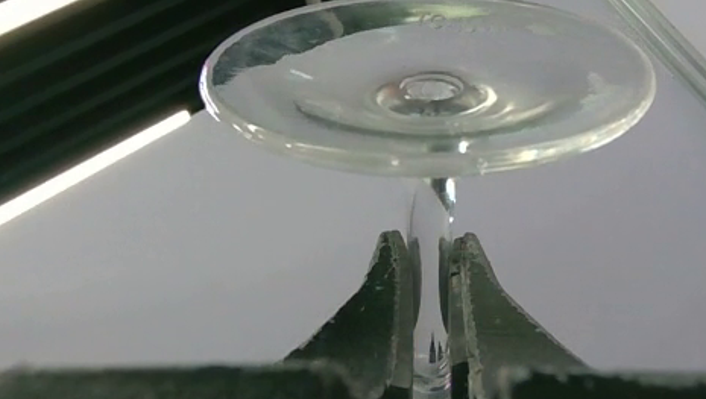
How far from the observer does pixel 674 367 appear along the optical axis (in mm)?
683

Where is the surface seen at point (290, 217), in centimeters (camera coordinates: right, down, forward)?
(-6.7, 2.0, 76.7)

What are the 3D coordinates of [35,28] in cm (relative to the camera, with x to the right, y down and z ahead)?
(-92.6, -51.1, 205.8)

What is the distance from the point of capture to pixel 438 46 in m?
0.13

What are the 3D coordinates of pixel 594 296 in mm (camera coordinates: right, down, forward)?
(273, 110, 715)

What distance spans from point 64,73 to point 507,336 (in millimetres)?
2418

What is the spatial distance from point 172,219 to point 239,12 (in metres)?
1.87

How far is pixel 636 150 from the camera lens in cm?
76.9

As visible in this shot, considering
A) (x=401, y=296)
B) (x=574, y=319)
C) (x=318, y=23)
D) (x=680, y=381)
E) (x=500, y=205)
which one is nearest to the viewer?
(x=680, y=381)

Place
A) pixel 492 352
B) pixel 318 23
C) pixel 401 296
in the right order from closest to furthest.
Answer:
1. pixel 492 352
2. pixel 401 296
3. pixel 318 23

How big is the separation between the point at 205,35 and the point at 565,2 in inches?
73.40

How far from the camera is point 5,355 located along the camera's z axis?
738mm

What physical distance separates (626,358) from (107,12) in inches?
76.90

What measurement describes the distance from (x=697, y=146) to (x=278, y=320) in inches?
21.41

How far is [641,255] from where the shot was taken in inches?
28.59

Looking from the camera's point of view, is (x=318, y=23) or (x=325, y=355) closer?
(x=325, y=355)

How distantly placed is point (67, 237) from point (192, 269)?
0.14m

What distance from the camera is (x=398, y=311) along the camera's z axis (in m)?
0.10

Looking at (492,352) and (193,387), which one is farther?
(492,352)

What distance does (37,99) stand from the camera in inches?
90.03

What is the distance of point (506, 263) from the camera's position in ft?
2.40

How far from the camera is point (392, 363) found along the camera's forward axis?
77 millimetres

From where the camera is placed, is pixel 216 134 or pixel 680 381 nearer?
pixel 680 381
